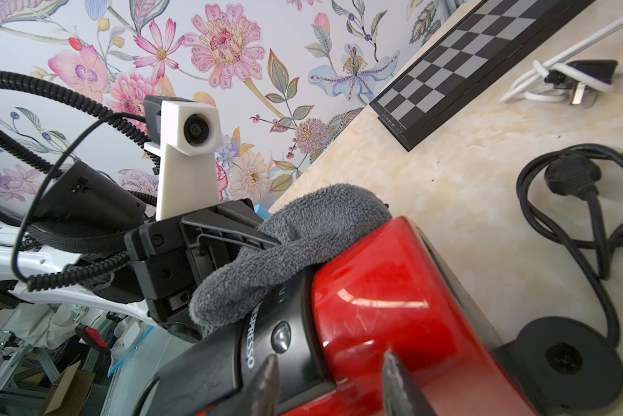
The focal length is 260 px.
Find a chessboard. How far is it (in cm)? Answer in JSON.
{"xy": [503, 30], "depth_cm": 39.5}
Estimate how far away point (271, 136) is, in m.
0.661
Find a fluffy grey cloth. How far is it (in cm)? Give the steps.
Position in the image: (335, 216)
Opposite edges: (189, 310), (370, 191)
Size in the image = sqrt((370 - 189)**2 + (310 - 191)**2) = 217 px
True size ~ 11.2 cm
Depth = focal length * true size / size in the image = 260 * 11.2 / 217 = 13.4 cm
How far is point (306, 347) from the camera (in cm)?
10.9
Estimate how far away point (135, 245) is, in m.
0.170
